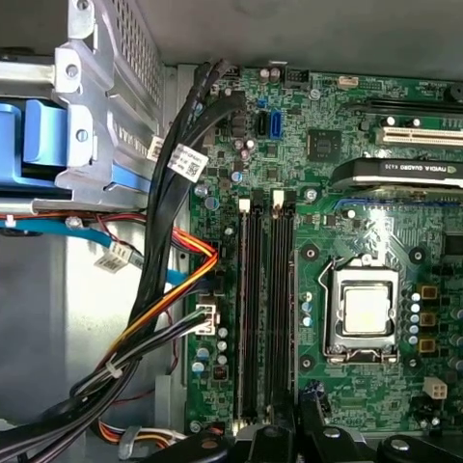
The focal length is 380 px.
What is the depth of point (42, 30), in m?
0.212
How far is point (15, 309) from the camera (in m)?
0.261
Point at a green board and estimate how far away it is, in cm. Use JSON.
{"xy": [371, 395], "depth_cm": 26.4}
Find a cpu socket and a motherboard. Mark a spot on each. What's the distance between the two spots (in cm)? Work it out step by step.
Cpu socket: pixel (360, 288), depth ≈ 25.4 cm
Motherboard: pixel (363, 204), depth ≈ 25.7 cm
Difference in the image plane ≈ 5.6 cm
Depth difference = 25.7 − 25.4 = 0.3 cm
Distance = √(difference in the image plane² + depth difference²) = √(5.6² + 0.3²) = 5.6 cm
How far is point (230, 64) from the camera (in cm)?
22.9
